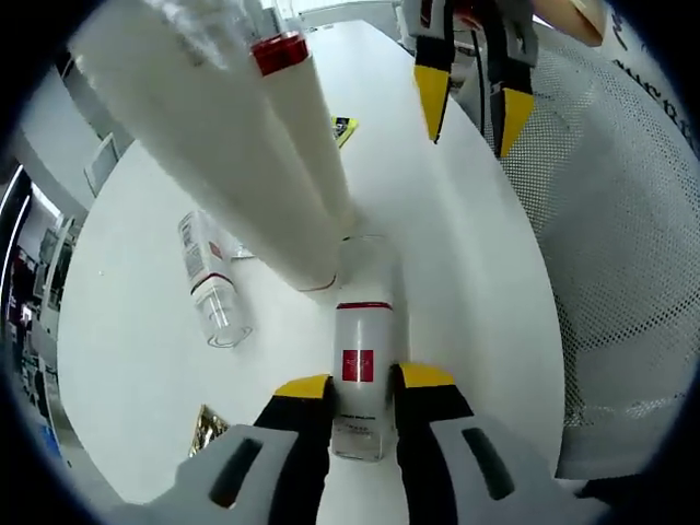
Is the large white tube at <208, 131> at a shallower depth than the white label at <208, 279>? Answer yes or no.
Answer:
Yes.
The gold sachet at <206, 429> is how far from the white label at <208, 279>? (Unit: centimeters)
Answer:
11.7 centimeters.
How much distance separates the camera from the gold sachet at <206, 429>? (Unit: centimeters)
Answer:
11.2 centimeters.
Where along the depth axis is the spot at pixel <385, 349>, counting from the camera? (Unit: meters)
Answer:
0.104 meters.
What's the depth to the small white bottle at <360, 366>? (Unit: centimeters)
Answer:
9.8 centimeters.
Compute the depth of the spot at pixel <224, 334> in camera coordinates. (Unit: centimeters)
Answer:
12.7 centimeters.
